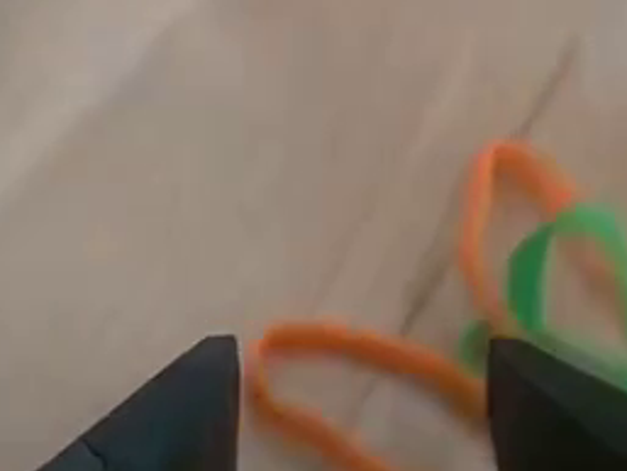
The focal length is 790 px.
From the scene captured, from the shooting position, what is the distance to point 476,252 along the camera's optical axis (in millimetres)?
143

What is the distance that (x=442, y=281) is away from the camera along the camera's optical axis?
138mm

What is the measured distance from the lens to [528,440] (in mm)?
89

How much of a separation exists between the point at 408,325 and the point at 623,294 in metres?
0.042

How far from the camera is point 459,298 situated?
13.7cm

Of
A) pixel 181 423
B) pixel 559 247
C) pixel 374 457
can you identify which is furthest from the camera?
pixel 559 247

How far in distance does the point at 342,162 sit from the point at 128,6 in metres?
0.054

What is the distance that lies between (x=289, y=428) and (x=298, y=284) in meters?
0.025

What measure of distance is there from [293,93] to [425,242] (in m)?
0.039

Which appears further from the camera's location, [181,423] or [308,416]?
[308,416]

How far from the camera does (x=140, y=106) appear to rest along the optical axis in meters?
0.145

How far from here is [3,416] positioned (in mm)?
112

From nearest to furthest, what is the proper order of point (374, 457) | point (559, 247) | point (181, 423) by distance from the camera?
point (181, 423) < point (374, 457) < point (559, 247)

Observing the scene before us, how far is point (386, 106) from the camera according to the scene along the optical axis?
157mm

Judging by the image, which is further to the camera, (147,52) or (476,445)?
(147,52)

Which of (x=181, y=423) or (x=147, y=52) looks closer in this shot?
(x=181, y=423)

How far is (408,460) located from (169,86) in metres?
0.080

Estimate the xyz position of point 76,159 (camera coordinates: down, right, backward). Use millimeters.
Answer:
(-13, -41, -137)

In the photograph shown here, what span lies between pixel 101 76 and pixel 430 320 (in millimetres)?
75

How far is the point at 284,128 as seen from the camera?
149mm

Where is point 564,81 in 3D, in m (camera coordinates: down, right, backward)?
(-0.033, 0.053, -0.170)

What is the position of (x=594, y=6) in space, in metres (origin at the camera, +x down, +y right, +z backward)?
(-0.053, 0.065, -0.184)

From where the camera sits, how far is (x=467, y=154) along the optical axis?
6.07 inches
